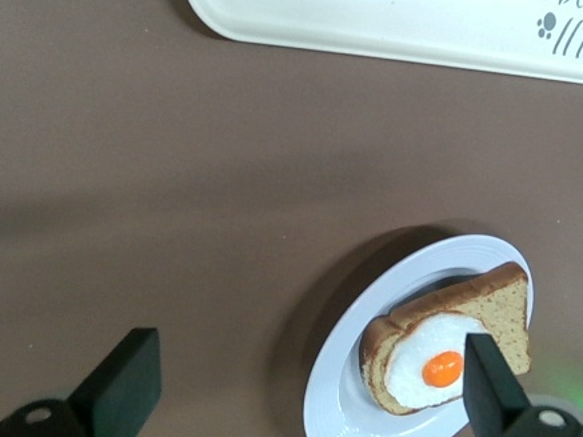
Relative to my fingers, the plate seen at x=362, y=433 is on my right.
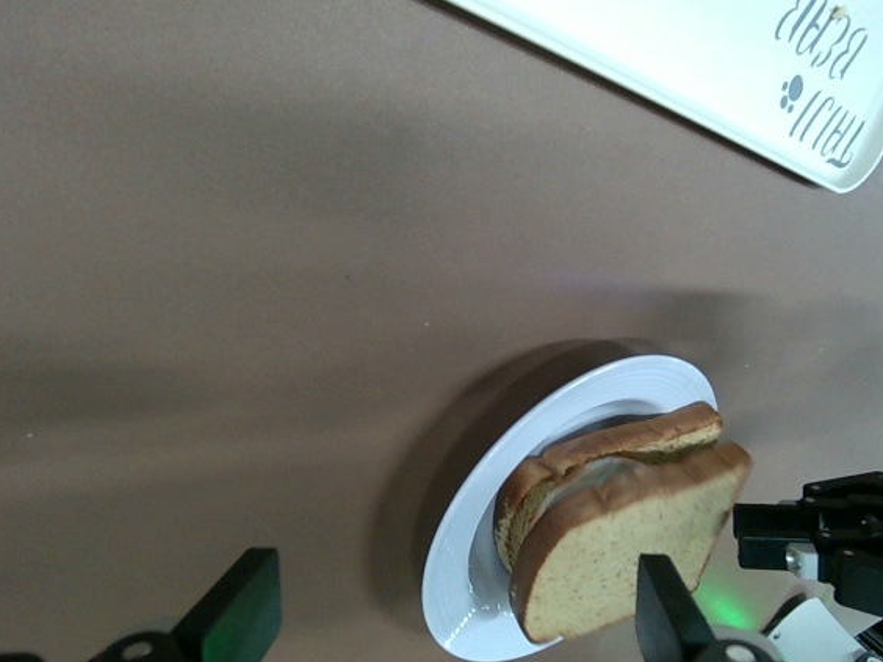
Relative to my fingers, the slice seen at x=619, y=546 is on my right.
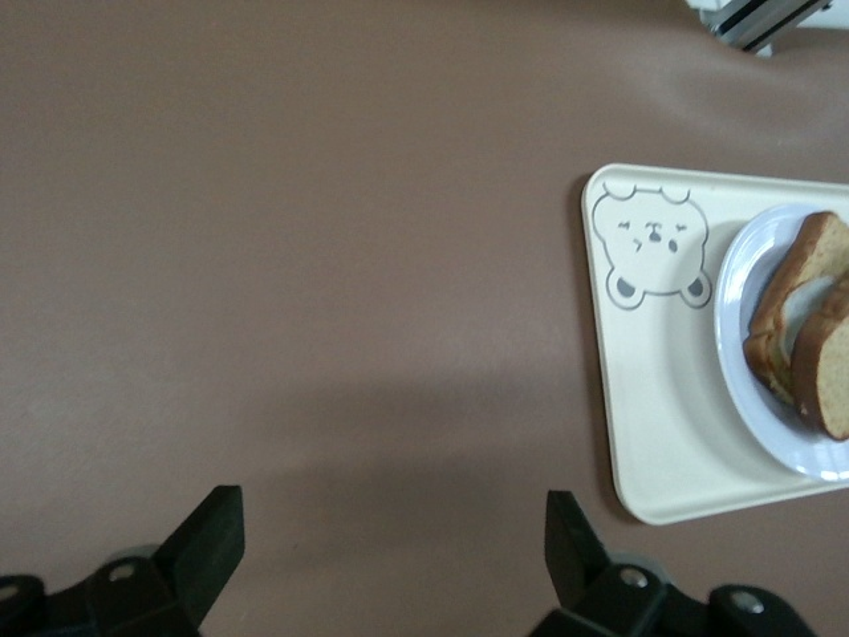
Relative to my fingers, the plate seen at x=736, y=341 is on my right.
